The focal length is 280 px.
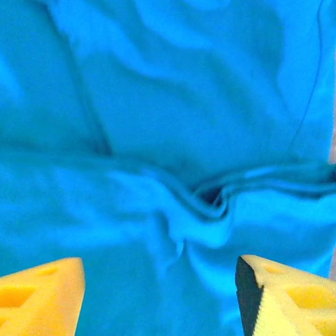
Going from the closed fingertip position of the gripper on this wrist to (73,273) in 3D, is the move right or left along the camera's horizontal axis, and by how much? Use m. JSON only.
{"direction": "left", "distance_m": 0.027}

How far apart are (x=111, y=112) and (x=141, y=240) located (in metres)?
0.073

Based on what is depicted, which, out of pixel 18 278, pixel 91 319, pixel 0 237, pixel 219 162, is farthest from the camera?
pixel 219 162

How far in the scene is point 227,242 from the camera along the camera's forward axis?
177 mm

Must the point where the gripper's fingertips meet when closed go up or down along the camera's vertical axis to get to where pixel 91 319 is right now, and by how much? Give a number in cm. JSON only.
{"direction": "down", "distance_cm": 4.8}

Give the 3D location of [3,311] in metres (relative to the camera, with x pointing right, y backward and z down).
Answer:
(-0.037, -0.060, 0.032)

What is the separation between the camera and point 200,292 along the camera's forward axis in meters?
0.175

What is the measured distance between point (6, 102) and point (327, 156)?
7.63 inches

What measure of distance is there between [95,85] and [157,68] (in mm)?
36

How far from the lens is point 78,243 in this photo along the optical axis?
0.468 ft

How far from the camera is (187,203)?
0.517 ft

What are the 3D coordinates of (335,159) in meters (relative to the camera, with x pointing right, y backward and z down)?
(0.139, -0.233, -0.007)

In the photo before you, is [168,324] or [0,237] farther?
[168,324]

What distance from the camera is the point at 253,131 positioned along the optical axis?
176 millimetres

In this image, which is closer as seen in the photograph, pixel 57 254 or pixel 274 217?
pixel 57 254

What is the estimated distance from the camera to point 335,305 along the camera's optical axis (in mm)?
64

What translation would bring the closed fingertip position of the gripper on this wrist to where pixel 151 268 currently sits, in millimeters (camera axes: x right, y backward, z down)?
(-7, -67, 24)

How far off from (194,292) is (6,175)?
12.9cm

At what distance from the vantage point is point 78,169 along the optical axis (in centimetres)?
14.0

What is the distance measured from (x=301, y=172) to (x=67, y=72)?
15.2 centimetres

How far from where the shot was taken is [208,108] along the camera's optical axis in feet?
0.562

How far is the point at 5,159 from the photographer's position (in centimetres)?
12.9

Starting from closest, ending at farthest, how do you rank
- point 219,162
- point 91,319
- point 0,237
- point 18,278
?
1. point 18,278
2. point 0,237
3. point 91,319
4. point 219,162

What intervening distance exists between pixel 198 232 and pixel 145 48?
0.357 ft

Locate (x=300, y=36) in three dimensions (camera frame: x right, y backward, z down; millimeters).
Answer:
(80, -169, -79)

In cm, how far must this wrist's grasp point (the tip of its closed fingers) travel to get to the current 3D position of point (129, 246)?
6.4
